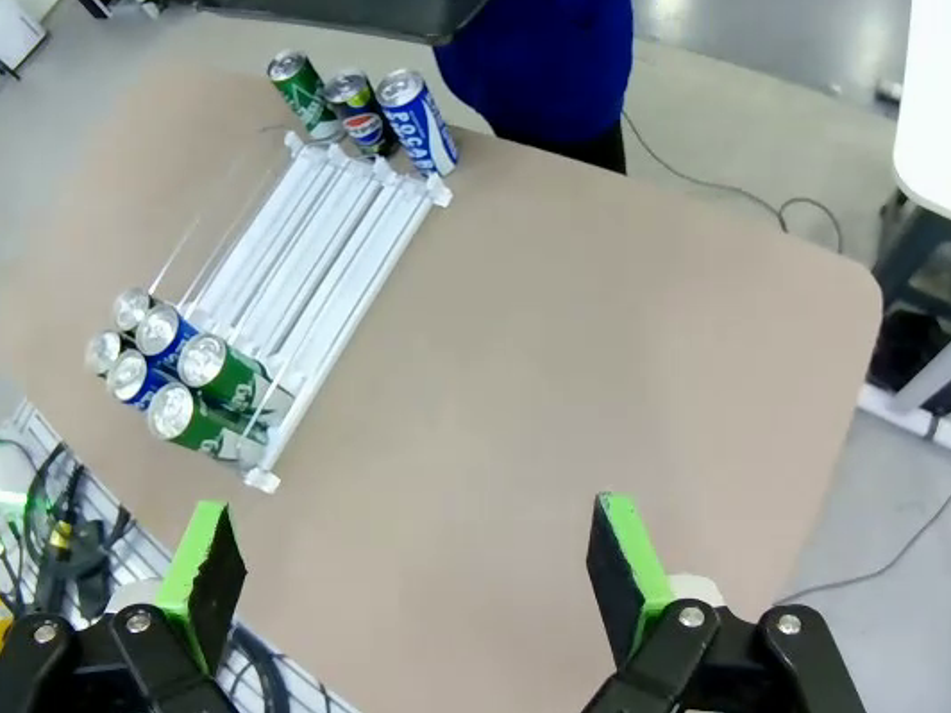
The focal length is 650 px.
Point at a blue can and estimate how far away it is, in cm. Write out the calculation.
Pixel: (404, 99)
Endpoints: (397, 134), (439, 114)
Span in pixels = sqrt((439 - 397)**2 + (134 - 114)**2) = 47 px
Physical span ~ 4.8 cm
Distance from the camera = focal length * physical span / span in pixels = 650 * 4.8 / 47 = 66.4 cm
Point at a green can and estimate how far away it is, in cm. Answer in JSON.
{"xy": [231, 379], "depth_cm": 56.5}
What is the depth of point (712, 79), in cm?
173.5
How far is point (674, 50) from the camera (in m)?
1.819
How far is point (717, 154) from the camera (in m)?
1.637
